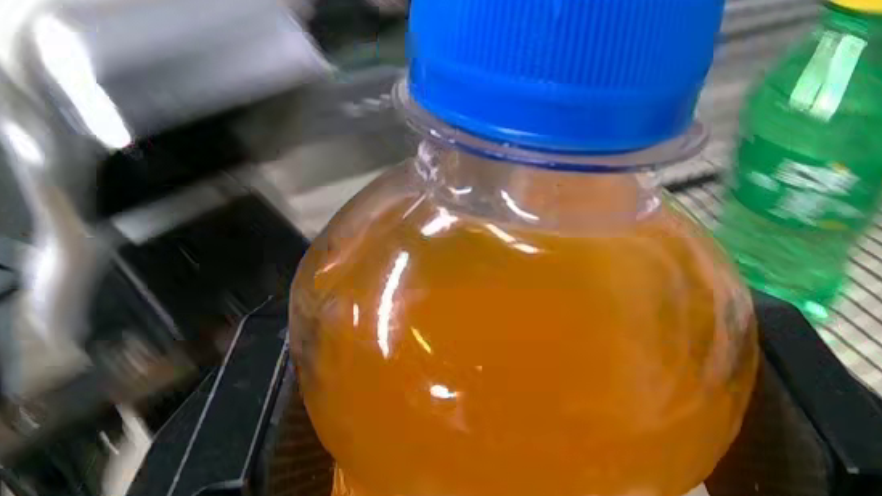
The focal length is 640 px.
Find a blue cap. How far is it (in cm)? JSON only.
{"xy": [564, 31], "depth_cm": 5.3}
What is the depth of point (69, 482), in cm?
11.1
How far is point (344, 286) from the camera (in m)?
0.068
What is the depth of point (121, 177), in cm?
9.5
